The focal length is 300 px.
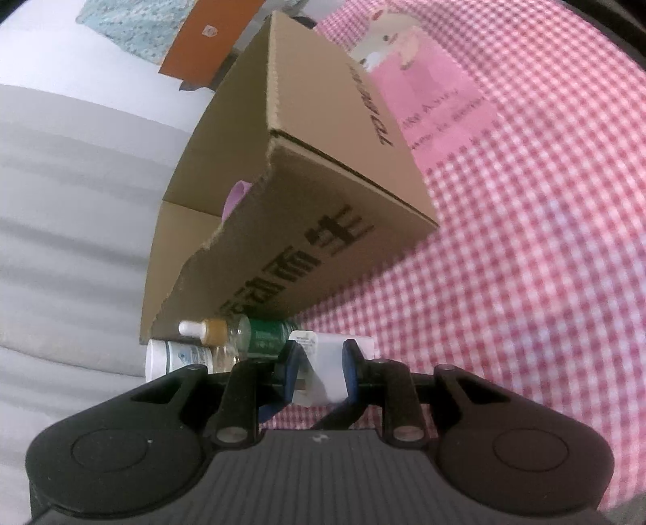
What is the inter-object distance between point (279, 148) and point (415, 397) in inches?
3.47

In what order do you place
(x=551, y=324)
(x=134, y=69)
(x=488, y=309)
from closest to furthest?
(x=551, y=324), (x=488, y=309), (x=134, y=69)

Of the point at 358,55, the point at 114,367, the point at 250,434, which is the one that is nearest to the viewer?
the point at 250,434

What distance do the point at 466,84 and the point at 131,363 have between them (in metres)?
1.217

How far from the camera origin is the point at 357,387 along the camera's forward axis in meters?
0.087

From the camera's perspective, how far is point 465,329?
0.132 m

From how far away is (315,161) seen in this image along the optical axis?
0.106 metres

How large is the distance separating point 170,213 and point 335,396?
35.9 cm

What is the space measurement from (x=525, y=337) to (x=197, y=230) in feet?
1.306

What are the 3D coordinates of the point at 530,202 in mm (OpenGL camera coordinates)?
(99, 34, -115)

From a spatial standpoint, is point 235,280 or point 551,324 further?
point 235,280

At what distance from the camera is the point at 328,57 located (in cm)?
18.8

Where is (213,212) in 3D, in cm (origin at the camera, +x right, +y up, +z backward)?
(-15.2, 8.9, -41.3)

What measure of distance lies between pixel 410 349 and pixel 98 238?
128.8 cm

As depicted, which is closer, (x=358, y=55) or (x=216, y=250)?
(x=216, y=250)

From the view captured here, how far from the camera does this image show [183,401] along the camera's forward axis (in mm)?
66

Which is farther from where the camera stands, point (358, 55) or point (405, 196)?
point (358, 55)

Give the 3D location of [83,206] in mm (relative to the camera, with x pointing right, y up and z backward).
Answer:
(-994, 286, -968)

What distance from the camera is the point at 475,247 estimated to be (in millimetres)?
137

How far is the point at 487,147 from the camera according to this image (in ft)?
0.453

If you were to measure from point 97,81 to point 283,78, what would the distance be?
1.536m

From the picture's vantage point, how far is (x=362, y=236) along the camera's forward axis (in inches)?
6.03

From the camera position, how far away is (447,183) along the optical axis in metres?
0.158
